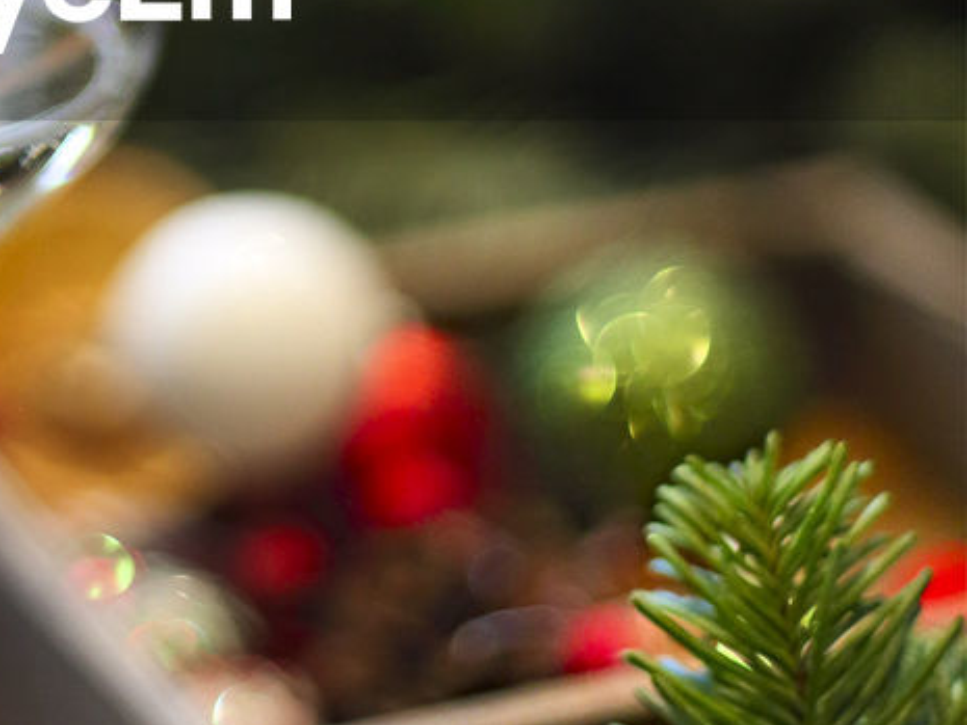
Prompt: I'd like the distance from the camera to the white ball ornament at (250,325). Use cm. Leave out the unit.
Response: 64

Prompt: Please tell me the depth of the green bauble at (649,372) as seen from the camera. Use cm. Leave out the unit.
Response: 62

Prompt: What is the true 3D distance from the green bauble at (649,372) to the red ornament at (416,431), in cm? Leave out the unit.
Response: 4

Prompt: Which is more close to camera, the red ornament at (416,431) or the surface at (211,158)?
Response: red ornament at (416,431)

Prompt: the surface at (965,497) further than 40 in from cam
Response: No

